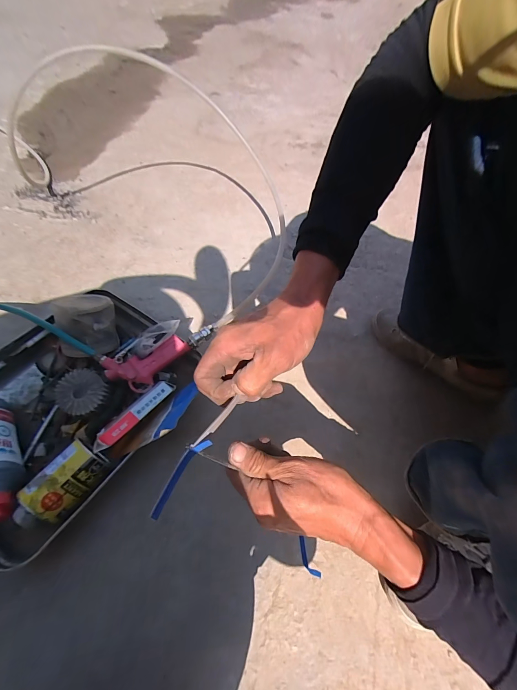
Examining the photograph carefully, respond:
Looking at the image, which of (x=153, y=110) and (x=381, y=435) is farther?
(x=153, y=110)

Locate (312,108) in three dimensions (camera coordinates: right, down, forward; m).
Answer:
(0.241, -1.021, 1.364)

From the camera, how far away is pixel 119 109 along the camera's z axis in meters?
1.293

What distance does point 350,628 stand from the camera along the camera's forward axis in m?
0.355

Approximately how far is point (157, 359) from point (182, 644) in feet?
1.198

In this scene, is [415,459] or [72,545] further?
[72,545]

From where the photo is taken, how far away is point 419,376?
0.555m

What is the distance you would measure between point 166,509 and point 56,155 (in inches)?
45.40

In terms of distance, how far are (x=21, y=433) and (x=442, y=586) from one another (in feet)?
1.818

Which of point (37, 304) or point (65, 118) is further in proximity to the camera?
point (65, 118)

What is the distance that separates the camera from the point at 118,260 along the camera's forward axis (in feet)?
2.376

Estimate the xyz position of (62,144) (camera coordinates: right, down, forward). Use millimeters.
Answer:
(-654, -668, 1074)

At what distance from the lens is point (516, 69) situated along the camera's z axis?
0.720 feet

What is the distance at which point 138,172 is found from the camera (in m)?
0.979

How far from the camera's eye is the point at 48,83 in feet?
4.626

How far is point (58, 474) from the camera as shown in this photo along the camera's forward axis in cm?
37.9

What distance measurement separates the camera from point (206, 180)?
970mm

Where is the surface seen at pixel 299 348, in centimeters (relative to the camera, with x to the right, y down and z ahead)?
(3.6, 0.4, 25.9)

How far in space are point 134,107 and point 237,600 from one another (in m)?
1.682

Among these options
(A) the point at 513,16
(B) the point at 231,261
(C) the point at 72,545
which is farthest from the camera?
(B) the point at 231,261

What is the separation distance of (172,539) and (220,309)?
1.373ft

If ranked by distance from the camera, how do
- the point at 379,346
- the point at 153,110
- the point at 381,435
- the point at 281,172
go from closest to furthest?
the point at 381,435, the point at 379,346, the point at 281,172, the point at 153,110

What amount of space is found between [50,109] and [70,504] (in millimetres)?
1400
